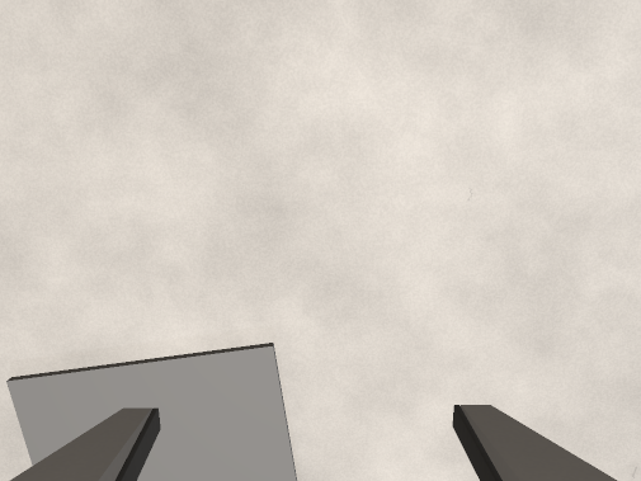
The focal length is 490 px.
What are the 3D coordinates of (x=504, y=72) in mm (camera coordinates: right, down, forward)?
(60, -54, 166)

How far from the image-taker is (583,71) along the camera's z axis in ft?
0.547

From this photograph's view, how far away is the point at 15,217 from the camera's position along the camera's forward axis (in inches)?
6.67

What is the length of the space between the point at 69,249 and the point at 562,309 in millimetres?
180

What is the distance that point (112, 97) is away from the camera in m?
0.163

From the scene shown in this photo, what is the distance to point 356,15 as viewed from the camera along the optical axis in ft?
0.527

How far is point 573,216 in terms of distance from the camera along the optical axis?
176 mm

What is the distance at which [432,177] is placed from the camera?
0.172 metres

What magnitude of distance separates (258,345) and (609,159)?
0.453 ft

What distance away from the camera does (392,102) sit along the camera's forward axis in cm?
16.6

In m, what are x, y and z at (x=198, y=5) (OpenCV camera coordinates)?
(-0.039, -0.075, 0.158)

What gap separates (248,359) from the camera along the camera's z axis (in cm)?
17.9

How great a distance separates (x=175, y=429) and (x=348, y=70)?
14.6 centimetres

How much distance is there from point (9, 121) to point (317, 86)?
106mm

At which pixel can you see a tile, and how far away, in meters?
(198, 454), 0.186 meters
